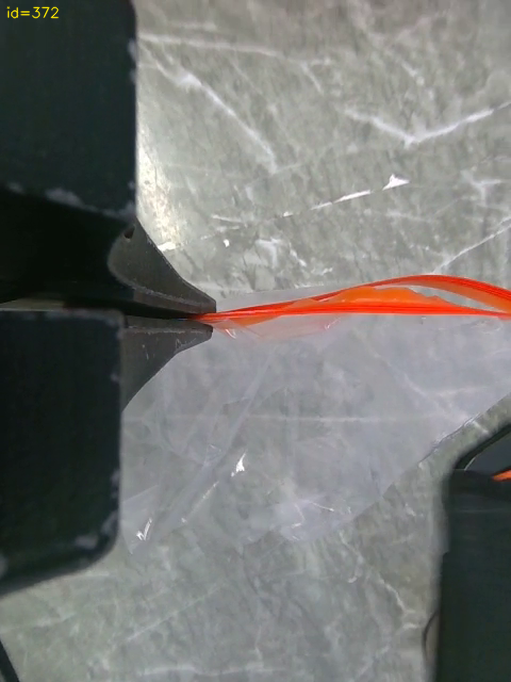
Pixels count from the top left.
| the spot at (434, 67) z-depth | 14 inches |
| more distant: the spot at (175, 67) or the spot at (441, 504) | the spot at (441, 504) |
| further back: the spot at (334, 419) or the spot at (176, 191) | the spot at (334, 419) |
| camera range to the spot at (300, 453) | 14 inches |
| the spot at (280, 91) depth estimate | 13 inches |
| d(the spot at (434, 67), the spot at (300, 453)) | 14 inches |
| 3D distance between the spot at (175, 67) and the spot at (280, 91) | 3 inches |
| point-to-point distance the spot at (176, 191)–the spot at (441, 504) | 15 inches |
